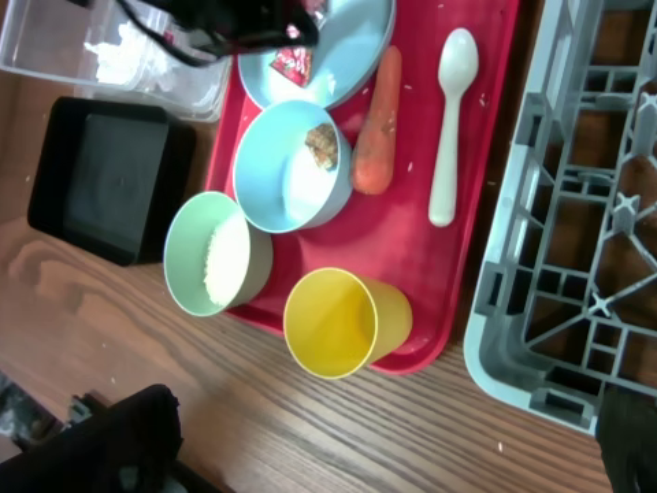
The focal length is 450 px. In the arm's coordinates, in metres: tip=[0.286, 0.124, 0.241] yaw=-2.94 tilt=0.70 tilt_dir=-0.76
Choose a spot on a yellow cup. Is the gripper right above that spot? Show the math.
Yellow cup: at (346, 310)
Spot straight below the gripper: (538, 337)
Gap right in the image: about -0.151 m
Gap up in the image: about 0.017 m
Image right, in the arm's axes = (cos(yaw), sin(yaw)) = (cos(-2.94), sin(-2.94)) = (-0.980, -0.200)
Image up, in the arm's axes = (-sin(yaw), cos(yaw)) = (0.200, -0.980)
Move = gap right * image right + gap up * image up = -0.151 * (-0.980, -0.200) + 0.017 * (0.200, -0.980) = (0.151, 0.014) m
Target = tip + move = (0.286, 0.124) + (0.151, 0.014) = (0.437, 0.138) m
Distance to move = sqrt(0.151^2 + 0.014^2) = 0.152 m
Lined up (within 0.02 m)? 0.152 >= 0.02, so no
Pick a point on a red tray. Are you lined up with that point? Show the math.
Red tray: at (381, 240)
Spot straight below the gripper: (538, 337)
Gap right in the image: about -0.130 m
Gap up in the image: about 0.077 m
Image right, in the arm's axes = (cos(yaw), sin(yaw)) = (cos(-2.94), sin(-2.94)) = (-0.980, -0.200)
Image up, in the arm's axes = (-sin(yaw), cos(yaw)) = (0.200, -0.980)
Move = gap right * image right + gap up * image up = -0.130 * (-0.980, -0.200) + 0.077 * (0.200, -0.980) = (0.143, -0.049) m
Target = tip + move = (0.286, 0.124) + (0.143, -0.049) = (0.429, 0.075) m
Distance to move = sqrt(0.143^2 + (-0.049)^2) = 0.151 m
Lined up (within 0.02 m)? 0.151 >= 0.02, so no
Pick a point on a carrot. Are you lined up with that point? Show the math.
Carrot: at (374, 148)
Spot straight below the gripper: (538, 337)
Gap right in the image: about -0.119 m
Gap up in the image: about 0.146 m
Image right, in the arm's axes = (cos(yaw), sin(yaw)) = (cos(-2.94), sin(-2.94)) = (-0.980, -0.200)
Image up, in the arm's axes = (-sin(yaw), cos(yaw)) = (0.200, -0.980)
Move = gap right * image right + gap up * image up = -0.119 * (-0.980, -0.200) + 0.146 * (0.200, -0.980) = (0.146, -0.119) m
Target = tip + move = (0.286, 0.124) + (0.146, -0.119) = (0.432, 0.005) m
Distance to move = sqrt(0.146^2 + (-0.119)^2) = 0.188 m
Lined up (within 0.02 m)? 0.188 >= 0.02, so no
